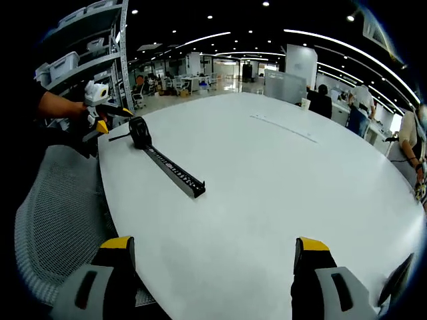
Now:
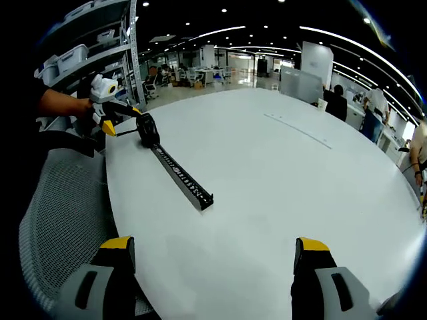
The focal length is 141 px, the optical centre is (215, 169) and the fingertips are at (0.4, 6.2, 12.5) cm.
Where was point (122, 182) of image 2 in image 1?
[116, 181]
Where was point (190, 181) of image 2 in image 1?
[182, 173]
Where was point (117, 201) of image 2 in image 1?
[113, 198]
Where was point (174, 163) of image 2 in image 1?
[166, 160]
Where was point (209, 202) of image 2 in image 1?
[201, 190]
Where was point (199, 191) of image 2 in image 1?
[191, 181]
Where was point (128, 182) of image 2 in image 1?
[123, 180]
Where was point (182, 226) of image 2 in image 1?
[177, 213]
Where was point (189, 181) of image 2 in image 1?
[181, 174]
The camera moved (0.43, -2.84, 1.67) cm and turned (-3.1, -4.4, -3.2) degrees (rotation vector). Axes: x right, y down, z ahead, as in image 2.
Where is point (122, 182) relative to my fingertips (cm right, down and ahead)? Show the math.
In image 1: (116, 181)
Lens distortion: too large to triangulate
Estimated depth ≈ 26.1 cm
Right of the camera ≈ -20.5 cm
Down from the camera ≈ 2.8 cm
Offset = (right, down, depth) - fingertips = (-20.5, 2.8, 26.1) - (0.4, 6.2, 12.5) = (-20.9, -3.4, 13.6) cm
Would closing now pinch that exact spot? no
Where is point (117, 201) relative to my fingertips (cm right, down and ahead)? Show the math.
In image 1: (113, 198)
Lens distortion: too large to triangulate
Estimated depth ≈ 22.6 cm
Right of the camera ≈ -19.4 cm
Down from the camera ≈ 6.2 cm
Offset = (right, down, depth) - fingertips = (-19.4, 6.2, 22.6) - (0.4, 6.2, 12.5) = (-19.8, 0.0, 10.1) cm
Would closing now pinch that exact spot? no
